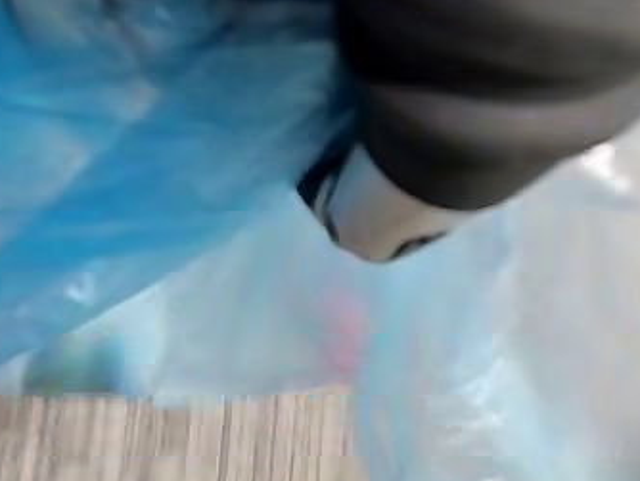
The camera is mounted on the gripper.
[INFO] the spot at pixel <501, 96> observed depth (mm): 62
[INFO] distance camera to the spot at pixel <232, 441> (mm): 713
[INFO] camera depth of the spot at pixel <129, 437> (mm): 620
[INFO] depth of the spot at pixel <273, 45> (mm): 91
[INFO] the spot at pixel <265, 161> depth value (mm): 107
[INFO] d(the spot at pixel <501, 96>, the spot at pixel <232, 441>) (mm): 711
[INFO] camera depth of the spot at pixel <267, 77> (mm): 95
